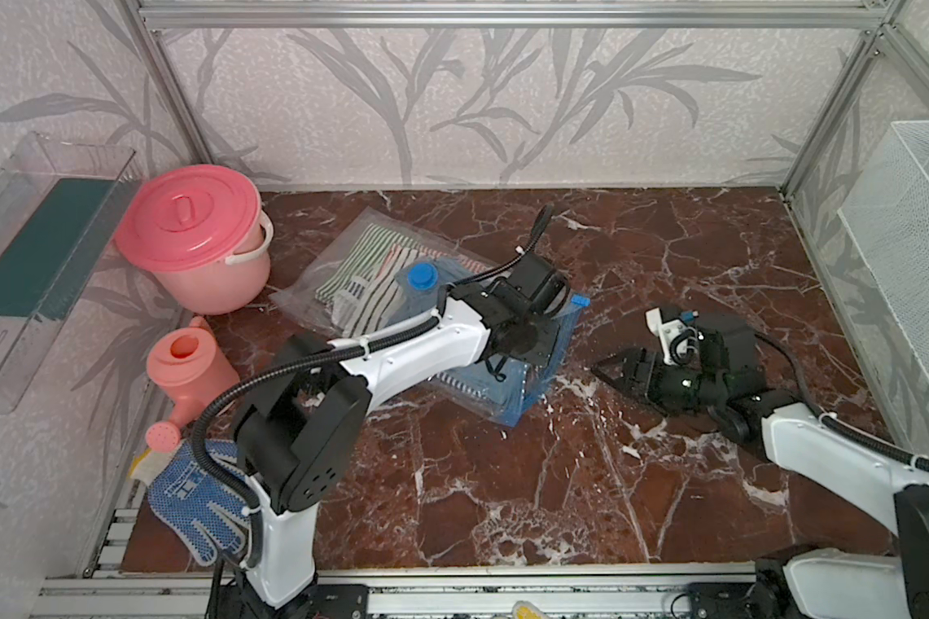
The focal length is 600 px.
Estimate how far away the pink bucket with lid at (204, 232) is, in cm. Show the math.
True size ≈ 22.9 cm
Edges: (162, 289), (247, 176)
Apparent size = √((247 − 162)² + (289 − 176)²) = 141 px
Distance = focal length × true size ÷ apparent size = 600 × 22.9 ÷ 141 = 97.4 cm
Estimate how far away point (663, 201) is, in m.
1.21
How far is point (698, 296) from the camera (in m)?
1.07
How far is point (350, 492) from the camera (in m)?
0.85
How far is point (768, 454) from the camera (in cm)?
63.5
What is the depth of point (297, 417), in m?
0.52
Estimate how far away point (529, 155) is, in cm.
121.5
